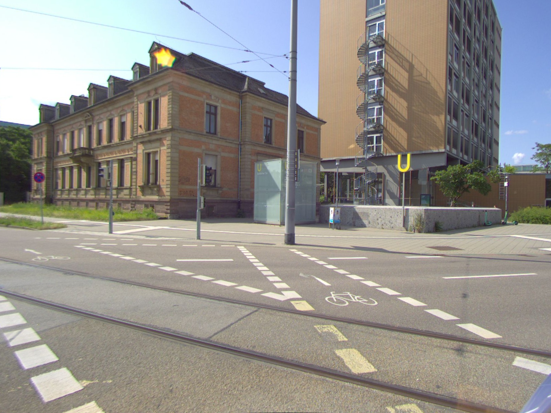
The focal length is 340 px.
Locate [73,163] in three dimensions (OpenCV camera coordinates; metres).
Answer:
(-23.64, -4.85, 40.89)

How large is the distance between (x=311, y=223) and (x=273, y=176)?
3943 millimetres

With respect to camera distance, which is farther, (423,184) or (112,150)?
(423,184)

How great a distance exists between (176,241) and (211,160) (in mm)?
15758

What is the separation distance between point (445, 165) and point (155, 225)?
131 ft

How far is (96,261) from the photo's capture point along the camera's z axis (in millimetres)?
8340

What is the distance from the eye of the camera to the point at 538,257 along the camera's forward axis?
11519 millimetres

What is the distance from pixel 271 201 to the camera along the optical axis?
22.8 meters

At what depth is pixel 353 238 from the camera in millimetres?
15462

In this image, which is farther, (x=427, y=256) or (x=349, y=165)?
(x=349, y=165)

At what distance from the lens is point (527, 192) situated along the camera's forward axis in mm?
37468

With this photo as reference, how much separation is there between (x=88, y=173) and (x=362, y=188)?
32.6 metres

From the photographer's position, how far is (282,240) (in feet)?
47.7

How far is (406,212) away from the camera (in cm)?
1987

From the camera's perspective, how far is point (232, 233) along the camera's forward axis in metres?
16.6

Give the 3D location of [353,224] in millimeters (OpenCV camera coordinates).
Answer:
(5157, 1178, 22559)

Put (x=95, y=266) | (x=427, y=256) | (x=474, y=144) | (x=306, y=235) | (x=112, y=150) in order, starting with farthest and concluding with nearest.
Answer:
(x=474, y=144) → (x=112, y=150) → (x=306, y=235) → (x=427, y=256) → (x=95, y=266)

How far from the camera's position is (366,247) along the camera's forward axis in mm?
13188

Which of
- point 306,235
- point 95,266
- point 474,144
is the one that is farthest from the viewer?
point 474,144

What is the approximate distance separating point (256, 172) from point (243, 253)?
13.8m

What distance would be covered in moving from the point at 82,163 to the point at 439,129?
40818 mm

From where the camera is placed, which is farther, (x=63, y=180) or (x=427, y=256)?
(x=63, y=180)

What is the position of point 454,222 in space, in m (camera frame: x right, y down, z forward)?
(11.47, 0.99, 21.52)
